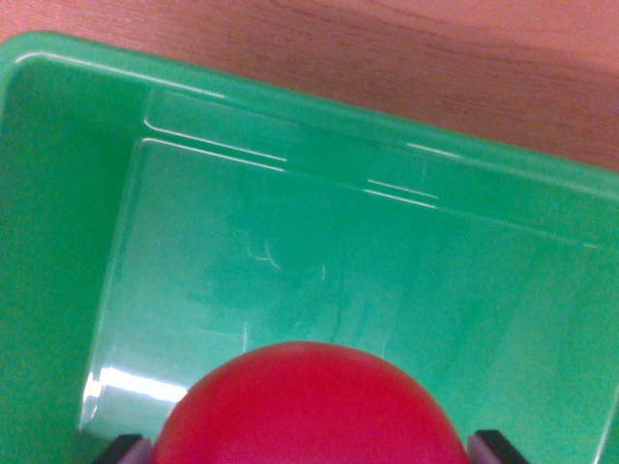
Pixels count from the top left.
> Identify the one closer to the camera: the spot at (28, 238) or the spot at (371, 264).
The spot at (28, 238)
> Based on this photo, what's the distance between the spot at (309, 211) and the spot at (504, 127)?
0.133m
> If I'm looking through this camera, how far away is the spot at (528, 78)?
0.369m
> The spot at (528, 78) is how far from the spot at (91, 325)?
0.313m
> Camera distance of the spot at (91, 325)?
0.374m
